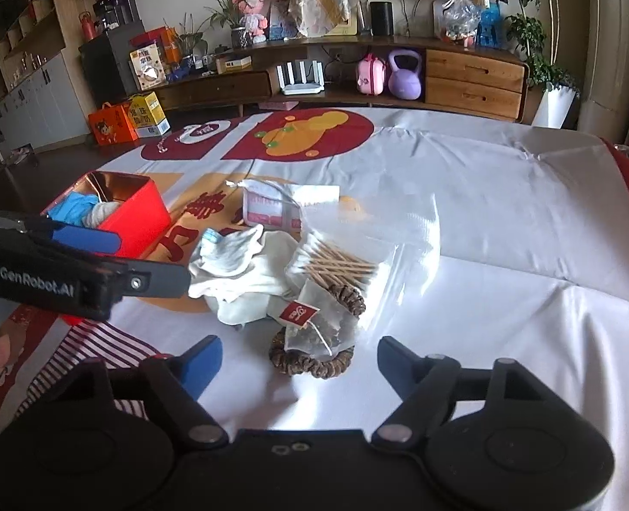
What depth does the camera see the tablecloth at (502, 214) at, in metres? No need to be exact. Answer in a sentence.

The estimated depth of the tablecloth at (502, 214) from the camera is 0.32 m.

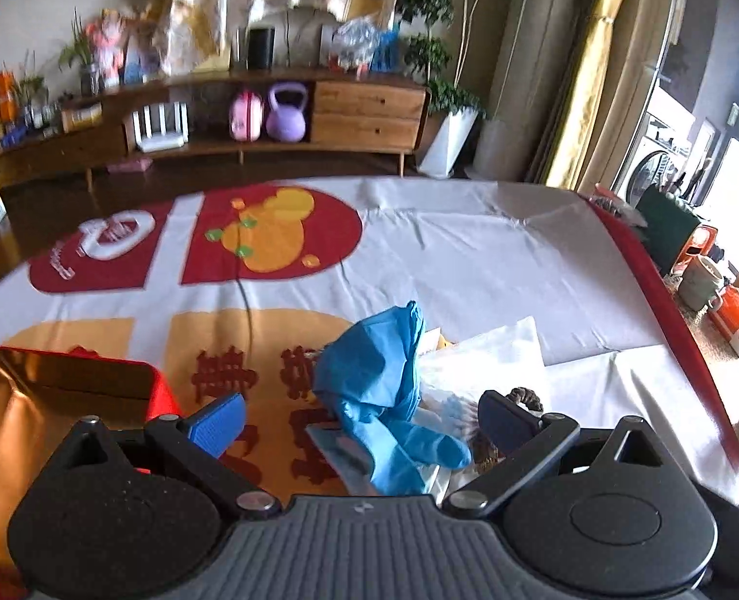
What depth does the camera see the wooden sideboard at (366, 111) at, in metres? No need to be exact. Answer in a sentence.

The estimated depth of the wooden sideboard at (366, 111) from the camera is 1.44 m.

